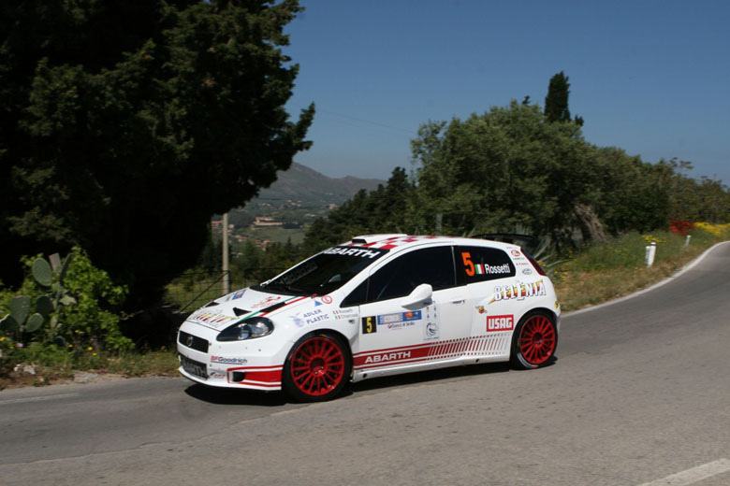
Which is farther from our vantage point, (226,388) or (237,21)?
(237,21)

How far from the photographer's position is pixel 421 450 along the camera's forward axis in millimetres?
5191

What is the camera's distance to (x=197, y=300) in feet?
57.2

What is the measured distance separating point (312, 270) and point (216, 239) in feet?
143

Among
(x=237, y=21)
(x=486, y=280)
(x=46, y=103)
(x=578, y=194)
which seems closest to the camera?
(x=486, y=280)

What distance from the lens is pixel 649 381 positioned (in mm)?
7469

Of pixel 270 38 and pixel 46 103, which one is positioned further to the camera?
pixel 270 38

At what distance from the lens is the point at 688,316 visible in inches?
473

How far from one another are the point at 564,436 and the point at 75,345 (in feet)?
21.2

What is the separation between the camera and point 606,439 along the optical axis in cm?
547

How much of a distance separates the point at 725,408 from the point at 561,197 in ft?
59.6

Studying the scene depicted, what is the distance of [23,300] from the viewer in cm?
838

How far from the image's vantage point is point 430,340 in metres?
7.29

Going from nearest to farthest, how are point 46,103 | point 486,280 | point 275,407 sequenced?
point 275,407
point 486,280
point 46,103

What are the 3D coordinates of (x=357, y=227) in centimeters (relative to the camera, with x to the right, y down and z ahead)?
(-20, -40, 1748)

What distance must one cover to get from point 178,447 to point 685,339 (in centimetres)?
771

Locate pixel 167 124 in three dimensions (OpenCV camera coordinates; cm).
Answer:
(-336, -201, 1153)

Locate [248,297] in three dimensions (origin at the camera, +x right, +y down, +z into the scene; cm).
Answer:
(-126, 59, 732)

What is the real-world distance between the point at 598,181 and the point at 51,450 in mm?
22338

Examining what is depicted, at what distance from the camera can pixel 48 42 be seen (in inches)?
432

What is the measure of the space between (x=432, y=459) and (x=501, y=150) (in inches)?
656

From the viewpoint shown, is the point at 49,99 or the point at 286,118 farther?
the point at 286,118

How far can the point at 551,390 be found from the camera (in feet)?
23.3
